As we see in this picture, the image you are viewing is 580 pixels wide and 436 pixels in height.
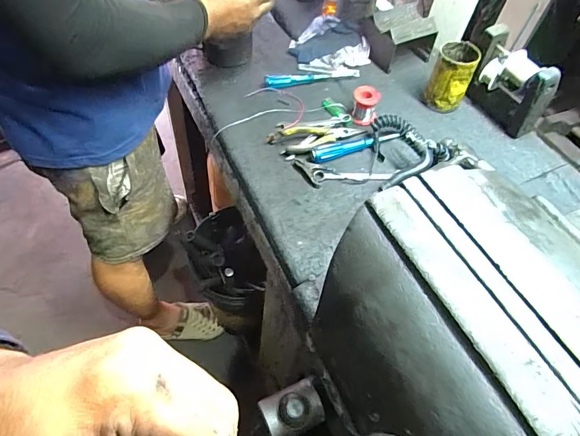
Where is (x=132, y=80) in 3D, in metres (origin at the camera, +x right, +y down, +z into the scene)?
(-0.269, -0.235, 0.655)

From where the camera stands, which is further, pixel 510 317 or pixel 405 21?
pixel 405 21

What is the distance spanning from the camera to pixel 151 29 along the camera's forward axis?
501 mm

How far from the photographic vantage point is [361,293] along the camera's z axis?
0.289 meters

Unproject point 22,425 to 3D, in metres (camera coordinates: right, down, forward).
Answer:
(-0.097, 0.075, 0.140)

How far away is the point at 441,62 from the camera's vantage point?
71.7 centimetres

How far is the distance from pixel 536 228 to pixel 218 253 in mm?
865

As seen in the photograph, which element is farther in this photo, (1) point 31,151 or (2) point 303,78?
(2) point 303,78

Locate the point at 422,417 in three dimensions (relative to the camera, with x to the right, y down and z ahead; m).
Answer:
(0.085, 0.128, 0.247)

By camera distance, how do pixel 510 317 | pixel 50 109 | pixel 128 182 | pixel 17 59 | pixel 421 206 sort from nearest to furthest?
pixel 510 317 → pixel 421 206 → pixel 17 59 → pixel 50 109 → pixel 128 182

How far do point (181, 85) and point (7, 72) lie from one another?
1.262ft

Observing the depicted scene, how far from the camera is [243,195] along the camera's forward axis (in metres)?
0.691

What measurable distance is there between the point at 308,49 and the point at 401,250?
2.372 ft

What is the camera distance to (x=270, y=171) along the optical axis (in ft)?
2.251

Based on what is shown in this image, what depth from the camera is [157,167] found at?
2.775 ft

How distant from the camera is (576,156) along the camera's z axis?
0.935 m

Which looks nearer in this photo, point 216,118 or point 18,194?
point 216,118

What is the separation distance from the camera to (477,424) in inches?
9.00

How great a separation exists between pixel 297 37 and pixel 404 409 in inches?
35.12

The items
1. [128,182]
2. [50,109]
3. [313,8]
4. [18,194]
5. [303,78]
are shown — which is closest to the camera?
[50,109]

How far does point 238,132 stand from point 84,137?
0.869 feet

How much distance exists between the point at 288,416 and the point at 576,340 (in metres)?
0.225

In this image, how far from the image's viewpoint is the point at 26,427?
0.140 m
